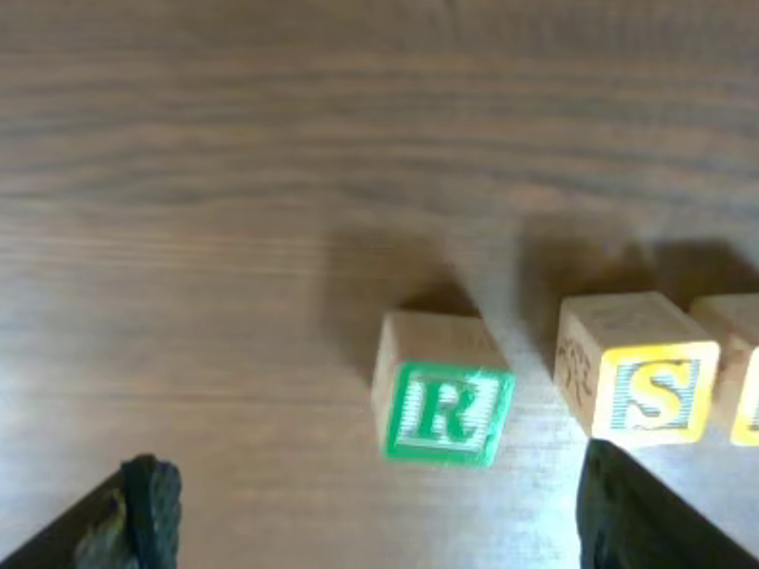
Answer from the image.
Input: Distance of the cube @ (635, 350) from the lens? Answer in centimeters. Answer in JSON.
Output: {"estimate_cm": 15.4}
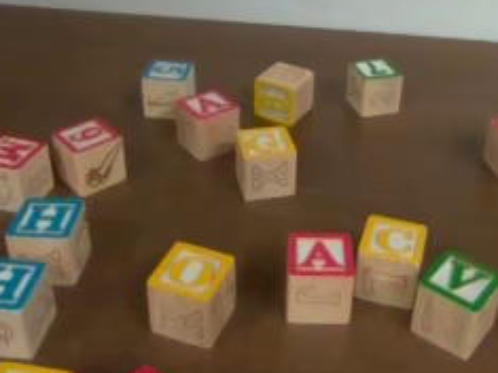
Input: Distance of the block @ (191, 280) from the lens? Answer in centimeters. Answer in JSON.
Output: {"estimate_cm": 30.0}
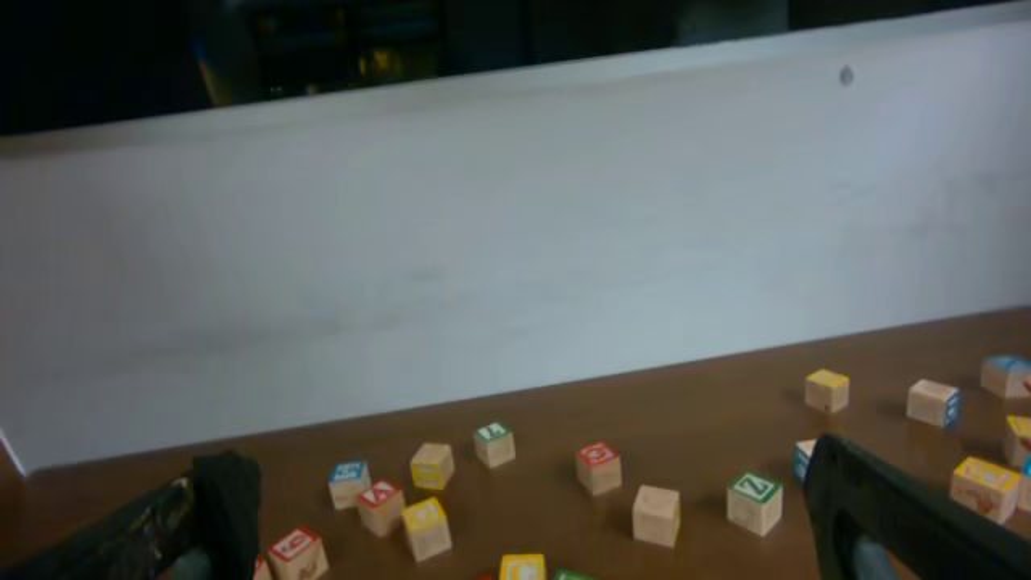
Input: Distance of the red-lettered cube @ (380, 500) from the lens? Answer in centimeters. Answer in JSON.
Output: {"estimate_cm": 45.1}
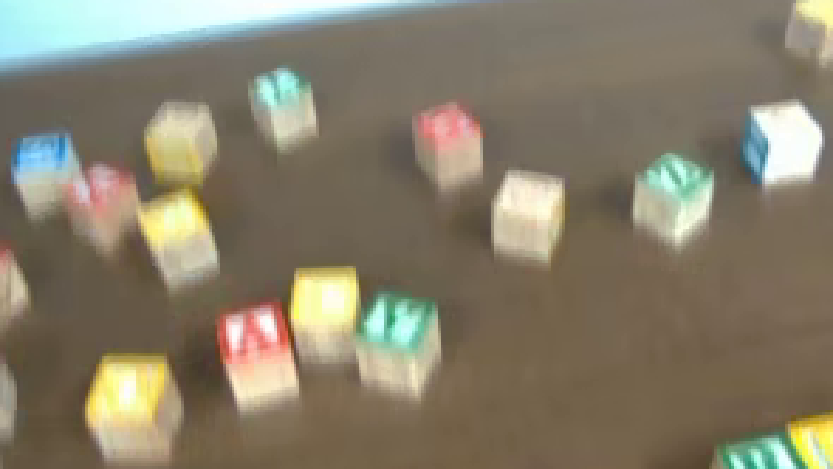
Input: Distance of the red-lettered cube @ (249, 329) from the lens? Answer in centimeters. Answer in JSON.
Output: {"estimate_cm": 41.9}
